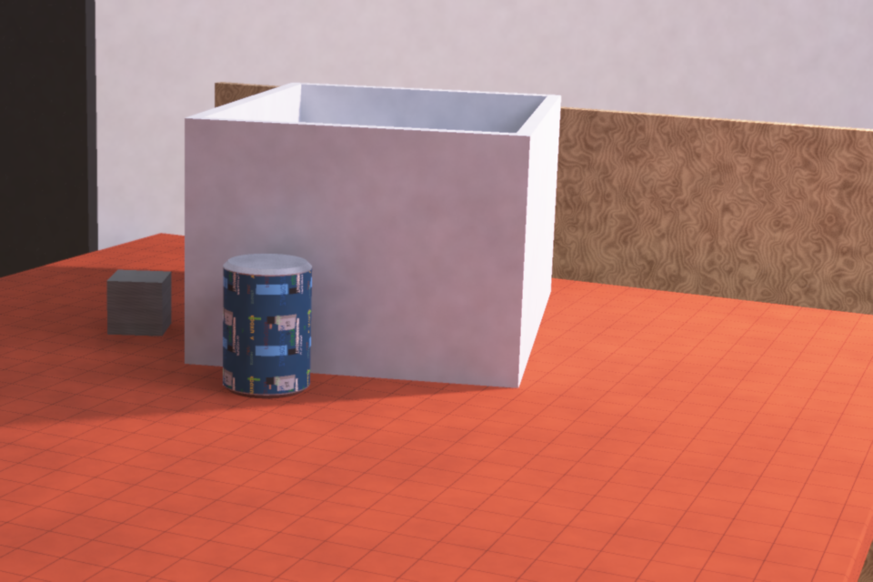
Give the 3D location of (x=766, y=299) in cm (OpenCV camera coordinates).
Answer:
(40.1, 1.0, 186.0)

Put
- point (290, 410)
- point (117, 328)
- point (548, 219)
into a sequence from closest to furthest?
point (290, 410) → point (117, 328) → point (548, 219)

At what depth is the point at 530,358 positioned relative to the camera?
56.35 inches

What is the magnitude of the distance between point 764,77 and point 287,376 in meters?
4.627

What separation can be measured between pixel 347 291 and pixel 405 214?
8.6cm

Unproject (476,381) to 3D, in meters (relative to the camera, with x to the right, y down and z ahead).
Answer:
(0.035, 0.079, 1.337)

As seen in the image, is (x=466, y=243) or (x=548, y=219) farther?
(x=548, y=219)

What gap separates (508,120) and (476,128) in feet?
0.119

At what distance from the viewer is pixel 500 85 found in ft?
16.964

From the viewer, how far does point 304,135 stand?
131.2cm

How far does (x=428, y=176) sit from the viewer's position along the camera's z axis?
1.305 meters

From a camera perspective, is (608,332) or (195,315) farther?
(608,332)

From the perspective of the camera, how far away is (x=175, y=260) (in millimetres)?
1817

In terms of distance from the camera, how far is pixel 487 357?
52.38 inches

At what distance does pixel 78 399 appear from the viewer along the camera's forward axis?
4.110ft

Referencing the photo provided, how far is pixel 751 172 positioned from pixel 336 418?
0.802 m

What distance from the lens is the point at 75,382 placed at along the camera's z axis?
1301mm
